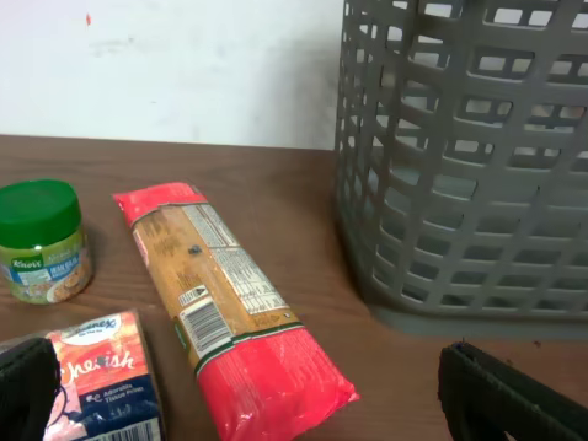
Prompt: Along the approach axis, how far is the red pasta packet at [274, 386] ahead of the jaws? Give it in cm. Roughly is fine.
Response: Roughly 10 centimeters ahead of the tips.

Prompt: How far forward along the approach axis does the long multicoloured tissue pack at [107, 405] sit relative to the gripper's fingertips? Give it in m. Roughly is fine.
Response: 0.07 meters in the pointing direction.

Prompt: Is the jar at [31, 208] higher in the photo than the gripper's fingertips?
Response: Yep.

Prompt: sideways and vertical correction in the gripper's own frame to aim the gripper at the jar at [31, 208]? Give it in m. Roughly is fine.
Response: Aligning the claw with the jar at [31, 208] in the tool frame takes 0.16 meters to the left and 0.05 meters down.

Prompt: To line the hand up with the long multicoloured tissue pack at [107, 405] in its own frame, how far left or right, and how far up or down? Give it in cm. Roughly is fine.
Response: Go 7 centimeters to the left and 10 centimeters down.

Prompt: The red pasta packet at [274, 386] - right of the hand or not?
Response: Yep

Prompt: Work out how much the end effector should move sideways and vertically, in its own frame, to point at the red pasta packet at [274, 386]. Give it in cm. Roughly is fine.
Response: To line the gripper up with the red pasta packet at [274, 386] in its own frame, it should move 2 centimeters to the right and 12 centimeters down.

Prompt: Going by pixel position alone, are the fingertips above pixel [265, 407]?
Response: Yep.

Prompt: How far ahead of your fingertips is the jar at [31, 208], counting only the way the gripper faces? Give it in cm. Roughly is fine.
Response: 19 centimeters ahead.

